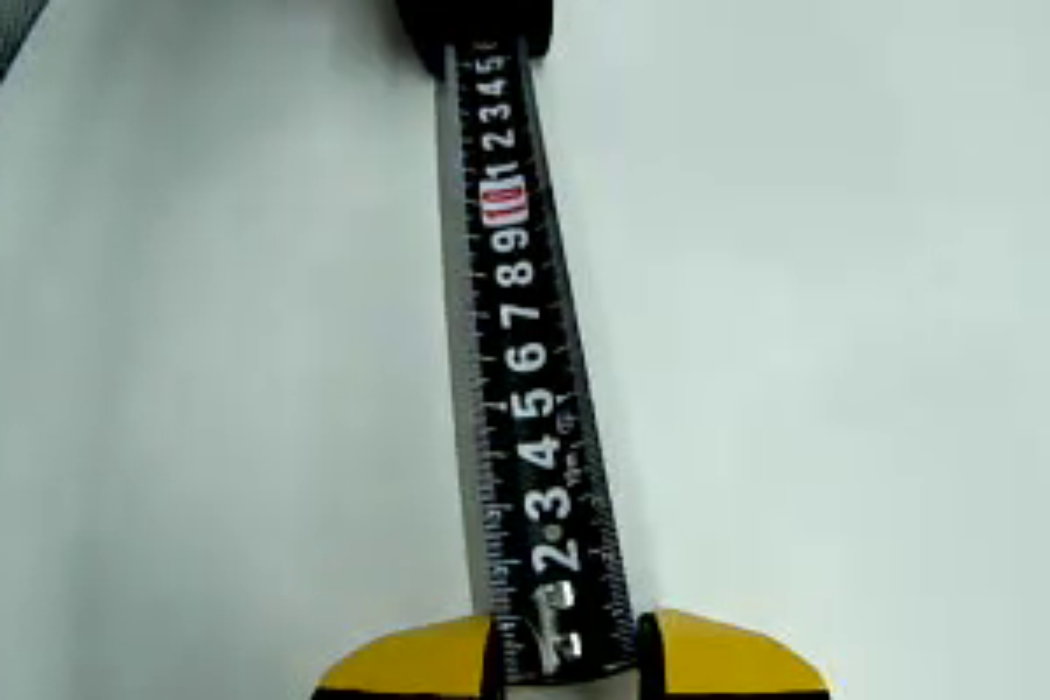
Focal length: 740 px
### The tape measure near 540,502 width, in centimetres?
roughly 2.4 centimetres

